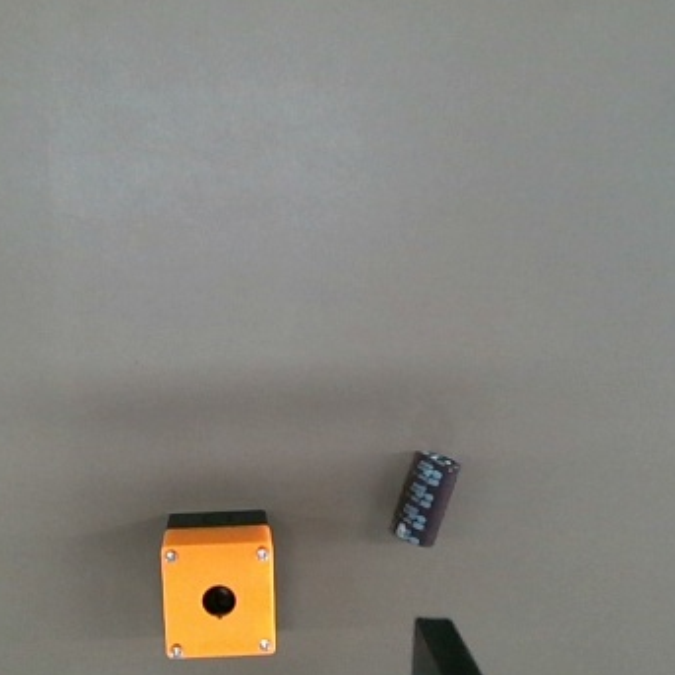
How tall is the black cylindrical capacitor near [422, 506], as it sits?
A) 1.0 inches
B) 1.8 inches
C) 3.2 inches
A)
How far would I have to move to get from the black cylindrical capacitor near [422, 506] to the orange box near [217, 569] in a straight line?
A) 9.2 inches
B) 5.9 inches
B)
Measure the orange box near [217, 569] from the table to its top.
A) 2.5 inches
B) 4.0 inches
A)
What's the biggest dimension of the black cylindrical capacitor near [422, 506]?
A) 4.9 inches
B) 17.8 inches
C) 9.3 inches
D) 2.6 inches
D)
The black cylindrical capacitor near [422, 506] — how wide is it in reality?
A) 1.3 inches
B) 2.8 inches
A)
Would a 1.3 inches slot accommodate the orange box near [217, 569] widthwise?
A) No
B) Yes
A)
